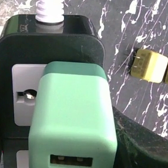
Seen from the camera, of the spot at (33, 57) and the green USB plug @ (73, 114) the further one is the spot at (33, 57).
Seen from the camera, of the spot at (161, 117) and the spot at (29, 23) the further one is the spot at (161, 117).
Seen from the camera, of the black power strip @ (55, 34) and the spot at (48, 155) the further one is the black power strip @ (55, 34).
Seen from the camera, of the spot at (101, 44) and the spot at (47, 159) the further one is the spot at (101, 44).
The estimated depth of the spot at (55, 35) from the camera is 0.102 metres.
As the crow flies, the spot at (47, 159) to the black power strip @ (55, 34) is 0.048 metres.
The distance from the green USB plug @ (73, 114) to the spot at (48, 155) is 0.015 metres.
